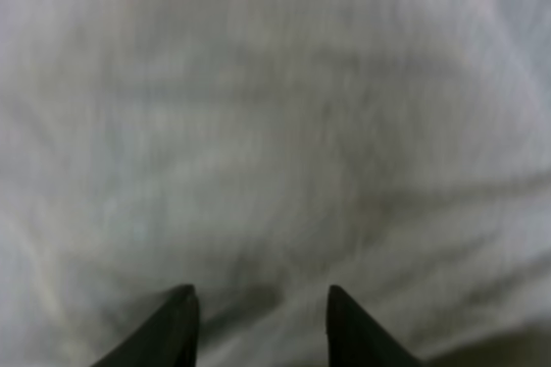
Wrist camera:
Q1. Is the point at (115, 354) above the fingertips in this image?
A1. No.

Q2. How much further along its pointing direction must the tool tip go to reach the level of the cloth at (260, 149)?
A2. 2.3 centimeters ahead.

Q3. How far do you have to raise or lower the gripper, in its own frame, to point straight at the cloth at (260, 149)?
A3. You'd move 3.8 centimeters up.

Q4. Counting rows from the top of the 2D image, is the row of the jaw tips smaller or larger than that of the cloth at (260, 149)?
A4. The row number is larger for the jaw tips.

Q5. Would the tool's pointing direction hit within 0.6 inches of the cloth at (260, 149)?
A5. No

